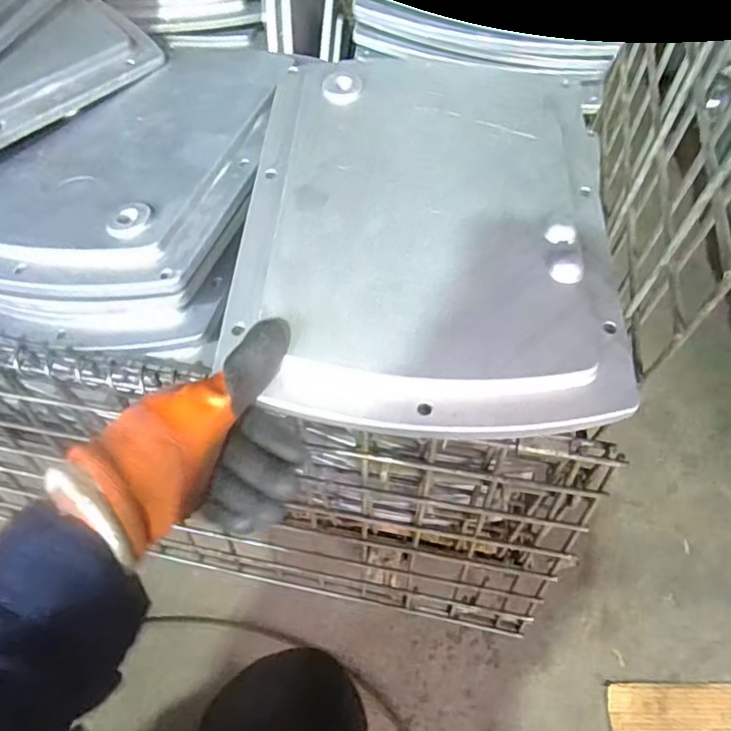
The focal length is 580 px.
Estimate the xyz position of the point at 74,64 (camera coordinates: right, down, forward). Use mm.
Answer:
(-284, -293, 569)

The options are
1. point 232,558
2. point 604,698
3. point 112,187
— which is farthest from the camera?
point 604,698

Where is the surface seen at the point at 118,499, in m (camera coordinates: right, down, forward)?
(-0.128, 0.070, 0.303)

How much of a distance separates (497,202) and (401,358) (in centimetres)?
15.4

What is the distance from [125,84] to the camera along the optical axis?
23.07 inches

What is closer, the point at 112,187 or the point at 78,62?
the point at 112,187

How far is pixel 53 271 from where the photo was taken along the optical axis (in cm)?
45.0

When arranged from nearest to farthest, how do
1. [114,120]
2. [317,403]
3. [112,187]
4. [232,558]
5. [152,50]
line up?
1. [317,403]
2. [112,187]
3. [114,120]
4. [152,50]
5. [232,558]

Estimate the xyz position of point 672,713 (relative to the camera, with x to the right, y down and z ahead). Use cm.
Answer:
(41.6, 47.1, 79.0)

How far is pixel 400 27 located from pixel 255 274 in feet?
1.19

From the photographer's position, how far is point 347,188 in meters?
0.44

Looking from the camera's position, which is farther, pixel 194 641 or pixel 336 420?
pixel 194 641

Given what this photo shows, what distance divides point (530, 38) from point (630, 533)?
2.437 feet

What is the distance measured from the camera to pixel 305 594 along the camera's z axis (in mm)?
885

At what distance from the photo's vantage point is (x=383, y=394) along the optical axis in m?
0.37

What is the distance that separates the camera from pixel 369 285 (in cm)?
39.1

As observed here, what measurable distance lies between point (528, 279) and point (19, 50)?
515 mm

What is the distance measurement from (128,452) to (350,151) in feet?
0.96

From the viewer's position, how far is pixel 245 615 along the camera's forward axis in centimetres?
88.3

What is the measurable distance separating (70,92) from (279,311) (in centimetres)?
36.6

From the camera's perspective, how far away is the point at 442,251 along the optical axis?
40.5 centimetres

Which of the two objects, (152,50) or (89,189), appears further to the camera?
(152,50)

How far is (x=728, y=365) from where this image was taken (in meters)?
1.10
